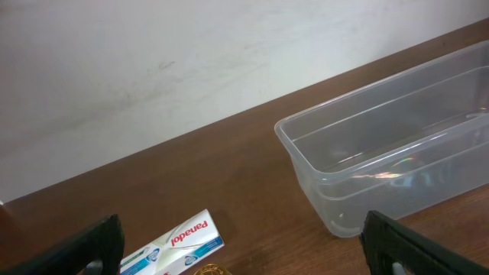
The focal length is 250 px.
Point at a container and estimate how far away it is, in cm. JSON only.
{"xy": [374, 163], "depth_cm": 20.7}
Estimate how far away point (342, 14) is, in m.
0.580
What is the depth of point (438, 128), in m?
0.357
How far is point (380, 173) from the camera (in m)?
0.215
